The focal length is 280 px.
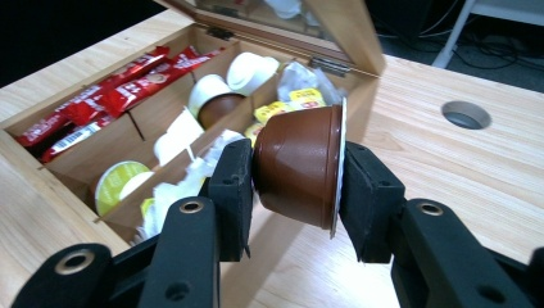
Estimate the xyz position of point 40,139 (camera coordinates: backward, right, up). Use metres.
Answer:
(-0.216, -0.180, 0.011)

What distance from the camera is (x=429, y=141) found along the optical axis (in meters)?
0.285

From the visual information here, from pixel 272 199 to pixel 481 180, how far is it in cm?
24.6

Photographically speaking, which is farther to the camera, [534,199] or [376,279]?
[534,199]

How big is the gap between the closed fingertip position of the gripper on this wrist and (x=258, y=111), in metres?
0.137

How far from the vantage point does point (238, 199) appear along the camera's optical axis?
7.3 cm

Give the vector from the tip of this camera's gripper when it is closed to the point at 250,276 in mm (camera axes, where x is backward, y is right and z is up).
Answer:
(-57, -21, -68)

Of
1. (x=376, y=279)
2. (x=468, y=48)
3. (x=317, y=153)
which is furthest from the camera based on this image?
(x=468, y=48)

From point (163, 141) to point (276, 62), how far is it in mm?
129

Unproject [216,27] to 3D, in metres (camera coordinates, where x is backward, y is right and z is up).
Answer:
(-0.310, -0.062, 0.141)

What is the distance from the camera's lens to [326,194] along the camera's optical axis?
0.082 meters

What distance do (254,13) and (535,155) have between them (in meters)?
0.303

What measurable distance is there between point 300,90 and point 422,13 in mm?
1430

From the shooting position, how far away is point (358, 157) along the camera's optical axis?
0.282 ft

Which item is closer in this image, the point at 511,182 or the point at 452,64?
the point at 511,182

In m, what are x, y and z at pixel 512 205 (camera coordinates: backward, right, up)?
(-0.232, 0.202, -0.044)

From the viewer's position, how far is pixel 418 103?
0.326 m

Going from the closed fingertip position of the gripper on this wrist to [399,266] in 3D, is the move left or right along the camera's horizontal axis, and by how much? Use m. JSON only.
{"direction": "right", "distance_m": 0.024}

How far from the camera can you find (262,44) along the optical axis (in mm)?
278

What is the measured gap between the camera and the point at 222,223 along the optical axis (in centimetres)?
7.5

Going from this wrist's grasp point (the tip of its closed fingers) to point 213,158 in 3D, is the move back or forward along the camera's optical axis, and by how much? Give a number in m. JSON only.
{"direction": "forward", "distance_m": 0.086}

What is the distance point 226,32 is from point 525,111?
0.343 metres

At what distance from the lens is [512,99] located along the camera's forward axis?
32.2 centimetres

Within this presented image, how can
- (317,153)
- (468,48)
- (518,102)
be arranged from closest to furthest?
1. (317,153)
2. (518,102)
3. (468,48)

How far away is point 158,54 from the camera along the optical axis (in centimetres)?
27.9

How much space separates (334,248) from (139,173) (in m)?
0.163

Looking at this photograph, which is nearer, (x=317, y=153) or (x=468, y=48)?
(x=317, y=153)
